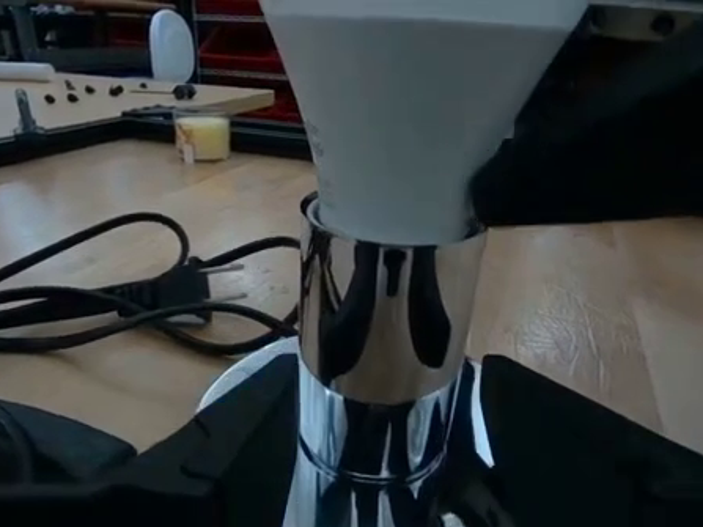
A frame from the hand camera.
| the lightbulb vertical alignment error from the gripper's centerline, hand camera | up by 60 mm |
